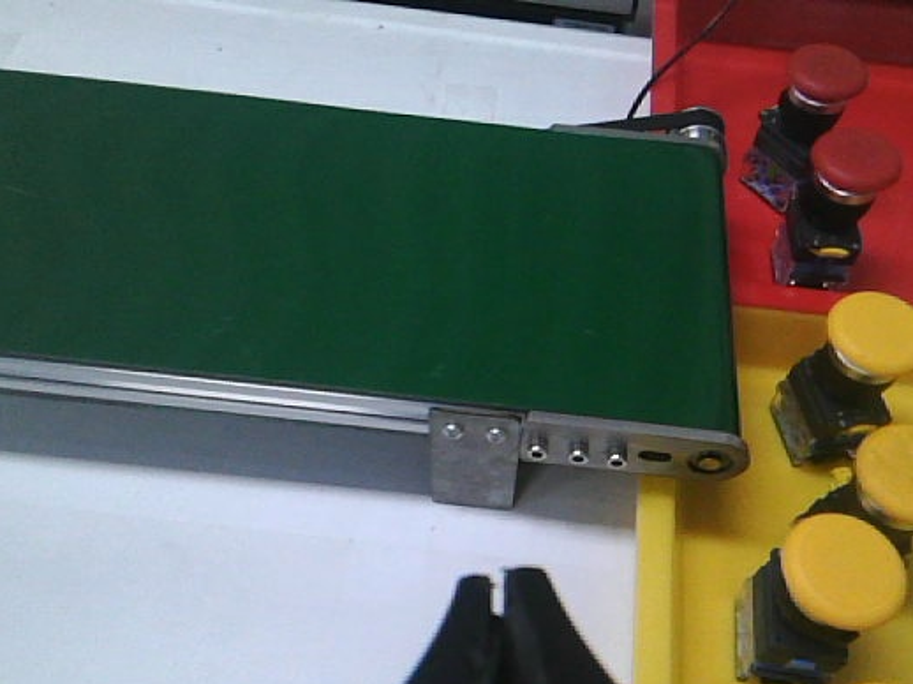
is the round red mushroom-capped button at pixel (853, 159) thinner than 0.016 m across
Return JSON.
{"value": false}

